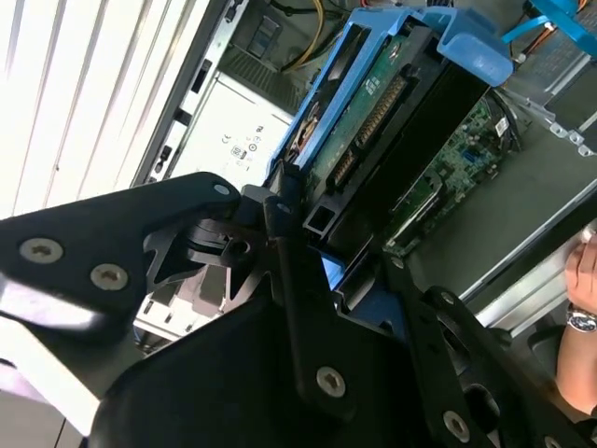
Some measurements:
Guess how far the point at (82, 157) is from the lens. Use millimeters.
about 496 millimetres
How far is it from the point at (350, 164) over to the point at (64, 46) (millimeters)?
about 456 millimetres
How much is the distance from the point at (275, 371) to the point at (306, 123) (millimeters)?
about 143 millimetres
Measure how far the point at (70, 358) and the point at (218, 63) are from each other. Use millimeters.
about 254 millimetres
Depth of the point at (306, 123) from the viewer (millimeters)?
about 188 millimetres
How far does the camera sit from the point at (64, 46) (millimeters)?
about 424 millimetres
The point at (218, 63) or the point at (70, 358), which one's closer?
the point at (70, 358)
